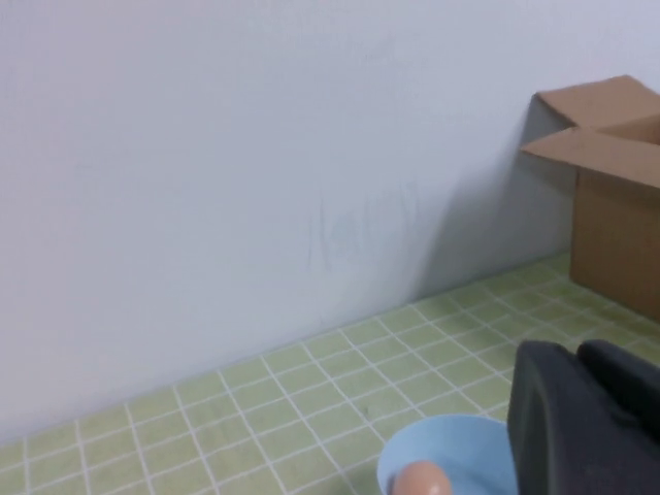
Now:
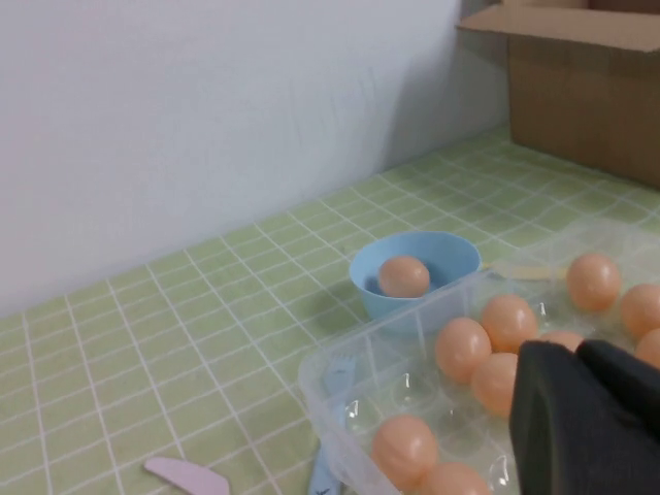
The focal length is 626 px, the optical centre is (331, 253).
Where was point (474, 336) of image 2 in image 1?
out of view
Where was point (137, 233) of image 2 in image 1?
[120, 366]
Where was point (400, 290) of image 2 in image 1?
out of view
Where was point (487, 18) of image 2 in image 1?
[553, 142]
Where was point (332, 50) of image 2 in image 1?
[371, 165]
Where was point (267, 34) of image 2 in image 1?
[297, 146]
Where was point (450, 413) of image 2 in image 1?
out of view
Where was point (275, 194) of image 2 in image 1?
[290, 323]
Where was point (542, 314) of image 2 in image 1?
out of view
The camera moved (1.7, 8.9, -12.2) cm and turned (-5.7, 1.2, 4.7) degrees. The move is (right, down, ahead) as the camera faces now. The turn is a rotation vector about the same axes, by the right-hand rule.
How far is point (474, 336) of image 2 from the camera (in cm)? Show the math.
Match in image 1: out of view, so can't triangulate
Depth by eye ≈ 47.4 cm
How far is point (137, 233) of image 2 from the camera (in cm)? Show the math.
Match in image 1: (120, 366)
Lens distortion: small
Without the rotation = (120, 366) rotated by (5.7, -1.2, -4.7) degrees = (116, 320)
Disparity in y = 320 − 233 = 87 px
Pixels from centre = 320 − 253 = 67 px
Depth = (focal length × move down − pixels from centre × move ahead) ÷ disparity = (626 × 8.9 − 67 × (-12.2)) ÷ 87 = (5571.4 − (-817.4)) ÷ 87 = 6388.8 ÷ 87 = 73.4 cm
